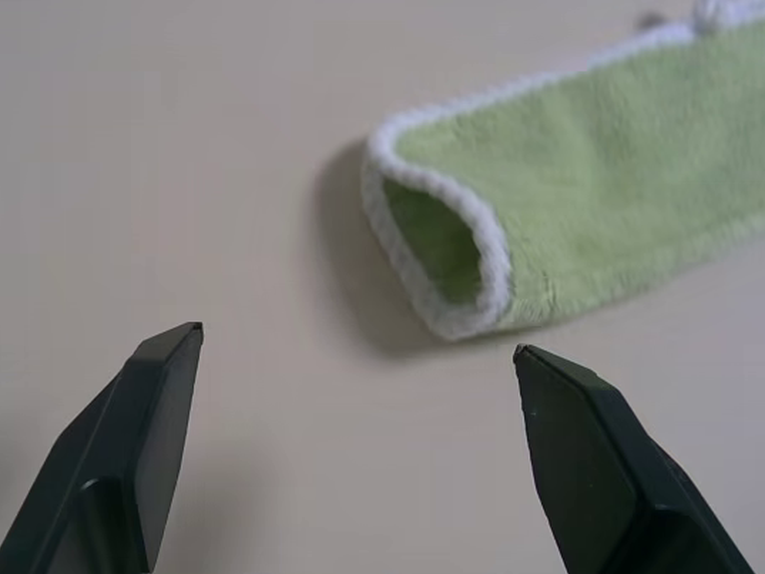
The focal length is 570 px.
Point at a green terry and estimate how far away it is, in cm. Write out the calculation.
Pixel: (621, 171)
Endpoints: (554, 79), (628, 293)
Size in pixels = sqrt((628 - 554)^2 + (293 - 79)^2) = 226 px
Real size: about 9.5 cm
Depth = focal length * real size / size in pixels = 570 * 9.5 / 226 = 24.0 cm
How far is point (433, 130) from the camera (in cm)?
22.3
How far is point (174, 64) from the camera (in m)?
0.24
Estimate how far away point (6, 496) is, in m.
0.18
